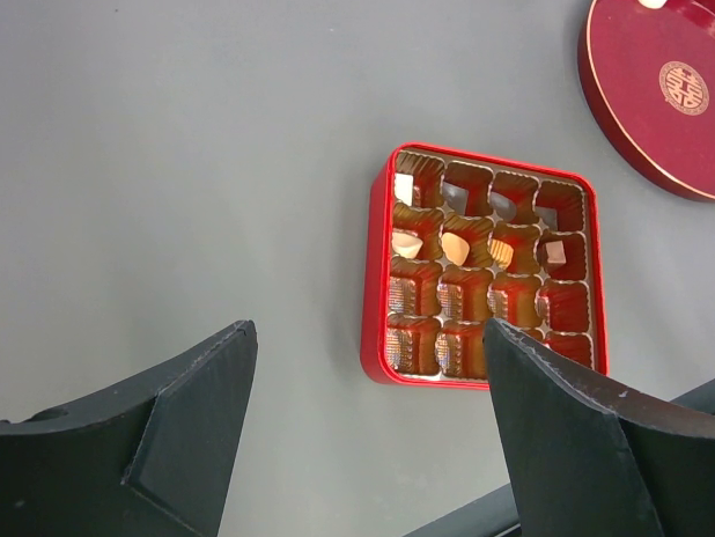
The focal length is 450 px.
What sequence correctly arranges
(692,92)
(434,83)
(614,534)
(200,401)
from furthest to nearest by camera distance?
(692,92)
(434,83)
(200,401)
(614,534)

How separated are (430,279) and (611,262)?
20.6 centimetres

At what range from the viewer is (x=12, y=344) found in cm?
30.3

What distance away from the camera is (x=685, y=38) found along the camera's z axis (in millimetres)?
538

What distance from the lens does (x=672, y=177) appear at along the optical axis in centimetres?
44.7

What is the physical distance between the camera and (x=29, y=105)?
0.342 meters

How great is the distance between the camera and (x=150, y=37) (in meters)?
0.377

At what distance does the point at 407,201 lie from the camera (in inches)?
14.76

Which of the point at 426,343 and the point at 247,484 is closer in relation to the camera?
the point at 247,484

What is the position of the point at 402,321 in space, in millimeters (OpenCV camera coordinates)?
(35, 41, 349)

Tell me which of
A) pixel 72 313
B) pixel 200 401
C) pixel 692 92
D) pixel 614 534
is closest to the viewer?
pixel 614 534

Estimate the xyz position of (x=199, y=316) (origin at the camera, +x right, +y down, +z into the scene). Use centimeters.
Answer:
(-11.6, 3.5, 33.5)

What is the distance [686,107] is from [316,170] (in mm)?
445

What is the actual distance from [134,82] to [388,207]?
0.229m

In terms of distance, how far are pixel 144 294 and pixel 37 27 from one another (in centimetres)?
23.1

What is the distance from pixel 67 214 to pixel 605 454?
0.367 m

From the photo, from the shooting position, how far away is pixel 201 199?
1.166ft

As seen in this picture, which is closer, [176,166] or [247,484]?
[247,484]

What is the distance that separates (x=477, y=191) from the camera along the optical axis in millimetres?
385

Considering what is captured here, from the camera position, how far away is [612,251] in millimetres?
439

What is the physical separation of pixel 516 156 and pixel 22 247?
41.9 centimetres

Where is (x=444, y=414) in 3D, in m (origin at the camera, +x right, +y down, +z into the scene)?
(0.071, 0.118, 0.362)

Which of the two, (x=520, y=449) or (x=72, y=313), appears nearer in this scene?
(x=520, y=449)
